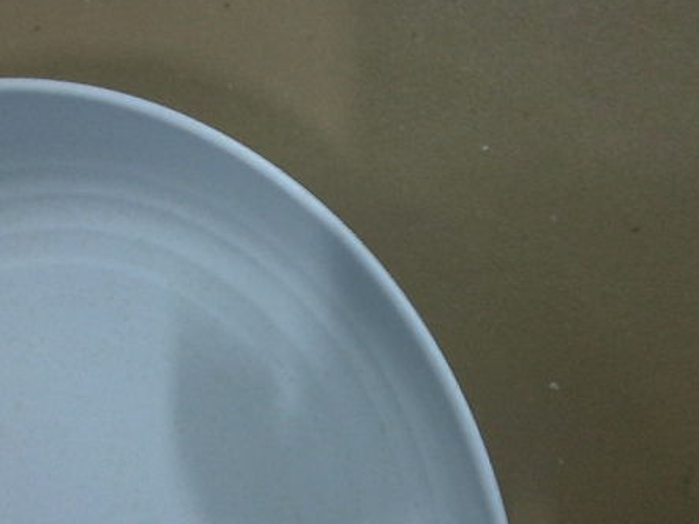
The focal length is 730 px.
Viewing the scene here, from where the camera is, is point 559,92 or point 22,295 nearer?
point 559,92

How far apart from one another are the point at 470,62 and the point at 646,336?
2.87 inches

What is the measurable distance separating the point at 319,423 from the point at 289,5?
9.9cm

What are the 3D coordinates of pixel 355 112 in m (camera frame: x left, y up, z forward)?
(-0.002, 0.035, 0.172)

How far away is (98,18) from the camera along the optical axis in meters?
0.19

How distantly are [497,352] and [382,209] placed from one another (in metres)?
0.04

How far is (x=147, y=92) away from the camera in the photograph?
184mm

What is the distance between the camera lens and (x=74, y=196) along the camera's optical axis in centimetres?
17.7

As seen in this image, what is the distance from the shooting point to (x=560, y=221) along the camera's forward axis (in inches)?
6.34

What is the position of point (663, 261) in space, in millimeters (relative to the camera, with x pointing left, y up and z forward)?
(-68, 0, 156)

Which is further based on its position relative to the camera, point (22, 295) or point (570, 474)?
point (22, 295)

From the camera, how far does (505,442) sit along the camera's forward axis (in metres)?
0.16

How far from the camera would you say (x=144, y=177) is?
16.9cm

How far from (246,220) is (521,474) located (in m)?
0.08

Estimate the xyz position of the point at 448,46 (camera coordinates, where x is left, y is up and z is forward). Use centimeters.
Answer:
(-2.3, 5.0, 16.7)

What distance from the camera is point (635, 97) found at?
0.518ft

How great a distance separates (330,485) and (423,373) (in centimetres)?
3.9

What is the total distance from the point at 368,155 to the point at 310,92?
21 millimetres

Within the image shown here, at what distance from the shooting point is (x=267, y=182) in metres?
0.15

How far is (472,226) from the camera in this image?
0.542 feet
